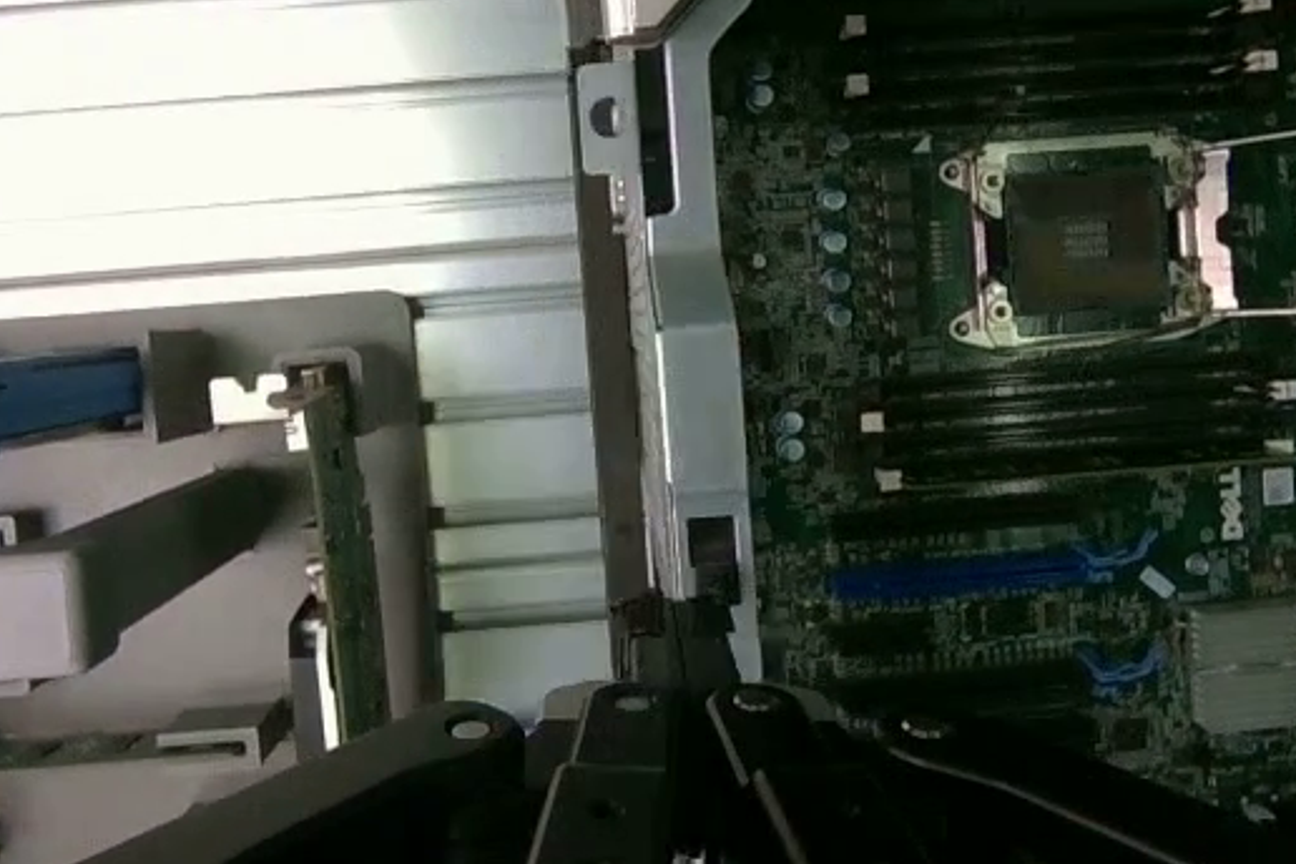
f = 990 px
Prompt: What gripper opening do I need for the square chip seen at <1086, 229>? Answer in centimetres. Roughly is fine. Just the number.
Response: 6

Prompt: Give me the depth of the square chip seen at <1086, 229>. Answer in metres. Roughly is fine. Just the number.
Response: 0.35

